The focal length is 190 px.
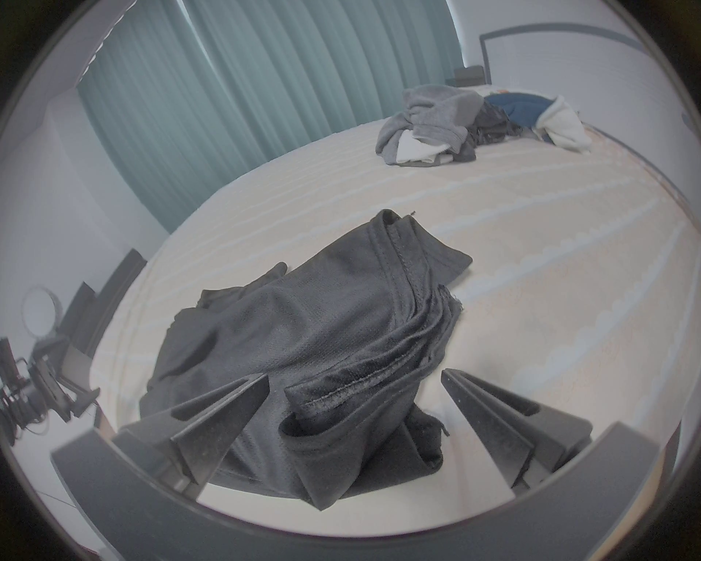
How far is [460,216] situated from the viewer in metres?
0.18

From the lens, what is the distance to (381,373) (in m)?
0.10

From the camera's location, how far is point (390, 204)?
23.5cm

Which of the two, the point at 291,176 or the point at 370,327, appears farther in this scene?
the point at 291,176

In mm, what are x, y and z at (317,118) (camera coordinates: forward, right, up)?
(1107, -237, 1178)

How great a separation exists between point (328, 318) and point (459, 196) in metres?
0.21

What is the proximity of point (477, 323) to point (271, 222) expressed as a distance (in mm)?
341

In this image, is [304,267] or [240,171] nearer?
[304,267]

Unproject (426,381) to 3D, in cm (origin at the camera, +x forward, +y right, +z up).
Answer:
(10.0, 4.6, -6.0)

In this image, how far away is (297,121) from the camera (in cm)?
110.7

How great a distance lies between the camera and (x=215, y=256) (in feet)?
1.06

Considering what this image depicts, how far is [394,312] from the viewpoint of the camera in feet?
0.41

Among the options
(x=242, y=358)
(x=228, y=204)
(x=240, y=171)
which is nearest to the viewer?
(x=242, y=358)

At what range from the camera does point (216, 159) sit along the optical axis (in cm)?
124.2

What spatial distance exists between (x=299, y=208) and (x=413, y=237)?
9.85 inches

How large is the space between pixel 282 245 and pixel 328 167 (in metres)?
0.32

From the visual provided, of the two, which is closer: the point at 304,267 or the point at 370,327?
the point at 370,327

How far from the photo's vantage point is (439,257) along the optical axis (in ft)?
0.43

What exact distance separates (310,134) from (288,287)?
1.54 metres

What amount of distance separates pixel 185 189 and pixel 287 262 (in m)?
2.13

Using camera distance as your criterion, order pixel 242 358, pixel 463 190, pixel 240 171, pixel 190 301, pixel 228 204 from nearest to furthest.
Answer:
pixel 242 358, pixel 463 190, pixel 190 301, pixel 228 204, pixel 240 171

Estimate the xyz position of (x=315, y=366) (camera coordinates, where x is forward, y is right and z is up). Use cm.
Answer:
(10.7, -2.1, -5.2)

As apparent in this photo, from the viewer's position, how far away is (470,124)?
10.40 inches
